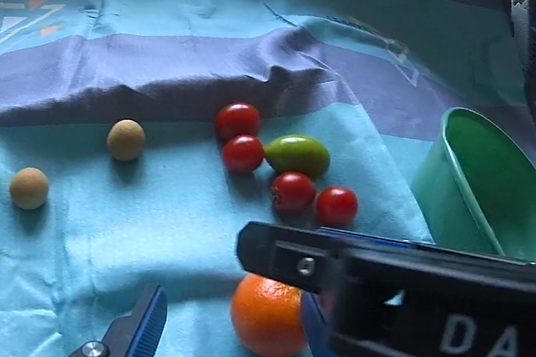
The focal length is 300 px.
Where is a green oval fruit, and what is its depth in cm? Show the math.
Location: (297, 152)
Endpoints: (264, 149), (329, 161)
Size in the image = sqrt((329 - 264)^2 + (161 - 149)^2) = 66 px
Physical size ≈ 4.5 cm
Distance = focal length * physical size / size in the image = 300 * 4.5 / 66 = 20.5 cm
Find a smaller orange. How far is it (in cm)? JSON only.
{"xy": [264, 307], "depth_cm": 12.0}
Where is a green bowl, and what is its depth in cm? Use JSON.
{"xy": [483, 198], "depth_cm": 24.3}
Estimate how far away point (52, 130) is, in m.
0.173
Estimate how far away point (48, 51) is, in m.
0.231
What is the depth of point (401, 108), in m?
0.300
